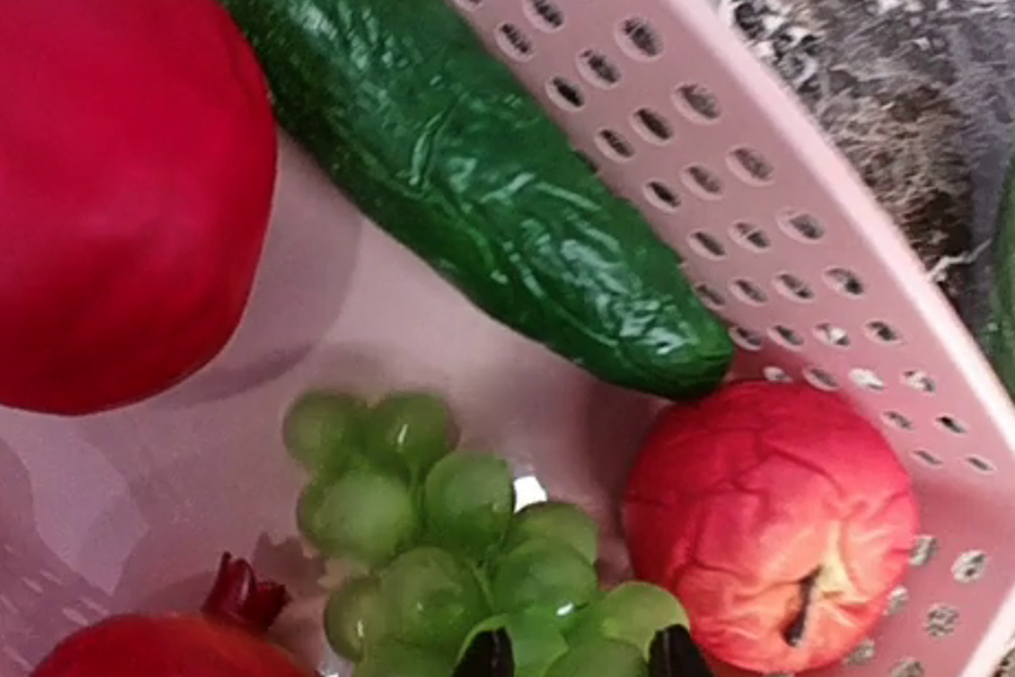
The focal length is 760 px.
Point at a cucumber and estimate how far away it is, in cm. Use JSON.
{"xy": [392, 93], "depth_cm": 13.5}
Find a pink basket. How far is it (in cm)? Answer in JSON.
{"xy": [29, 526], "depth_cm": 13.5}
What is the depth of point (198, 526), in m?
0.15
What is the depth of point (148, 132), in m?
0.09
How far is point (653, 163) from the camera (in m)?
0.14
